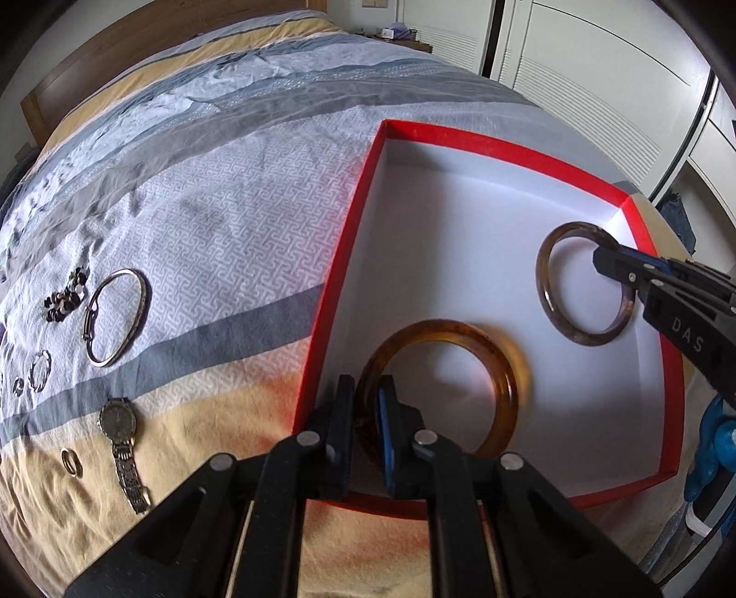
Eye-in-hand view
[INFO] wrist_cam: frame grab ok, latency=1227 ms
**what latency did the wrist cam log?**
1227 ms

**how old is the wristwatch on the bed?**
Can't tell the watch's age from a photo.

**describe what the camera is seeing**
Black grippers reach into a red-rimmed white box holding two brownish bangles, on a striped bed with a watch and other jewelry laid out to the left.

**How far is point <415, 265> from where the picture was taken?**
14.7 centimeters

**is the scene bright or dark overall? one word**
Bright

